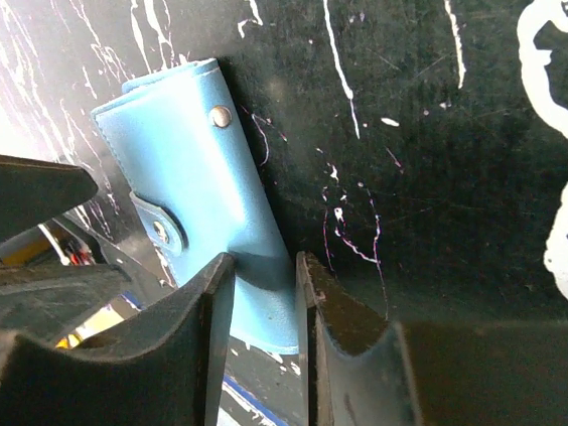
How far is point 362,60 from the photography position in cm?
9.6

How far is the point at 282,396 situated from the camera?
243mm

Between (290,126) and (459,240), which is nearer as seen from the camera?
(459,240)

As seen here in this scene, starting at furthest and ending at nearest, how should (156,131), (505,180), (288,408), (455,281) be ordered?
1. (288,408)
2. (156,131)
3. (455,281)
4. (505,180)

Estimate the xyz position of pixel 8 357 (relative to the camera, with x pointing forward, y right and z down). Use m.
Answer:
(0.033, -0.021, 0.011)

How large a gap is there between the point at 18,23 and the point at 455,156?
0.839 feet

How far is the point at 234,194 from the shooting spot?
0.135 meters

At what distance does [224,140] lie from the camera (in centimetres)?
12.9

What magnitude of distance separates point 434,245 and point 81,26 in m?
0.172

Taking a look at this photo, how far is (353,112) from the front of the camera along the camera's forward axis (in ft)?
0.343

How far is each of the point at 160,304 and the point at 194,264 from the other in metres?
0.070

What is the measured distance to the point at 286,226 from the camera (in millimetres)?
150

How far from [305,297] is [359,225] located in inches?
1.15

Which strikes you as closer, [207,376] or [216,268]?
[207,376]

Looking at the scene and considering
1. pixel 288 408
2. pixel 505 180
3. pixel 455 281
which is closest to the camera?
pixel 505 180

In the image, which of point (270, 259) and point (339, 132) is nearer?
point (339, 132)

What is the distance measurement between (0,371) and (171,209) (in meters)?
0.128

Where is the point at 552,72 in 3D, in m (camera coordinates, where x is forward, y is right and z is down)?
(0.071, 0.044, -0.023)

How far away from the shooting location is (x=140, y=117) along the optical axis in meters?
0.141

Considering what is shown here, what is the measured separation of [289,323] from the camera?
0.514 feet

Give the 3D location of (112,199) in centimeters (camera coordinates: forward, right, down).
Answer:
(27.8, -11.0, -0.8)

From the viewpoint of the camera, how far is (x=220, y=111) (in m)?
0.126

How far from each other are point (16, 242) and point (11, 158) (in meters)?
0.294
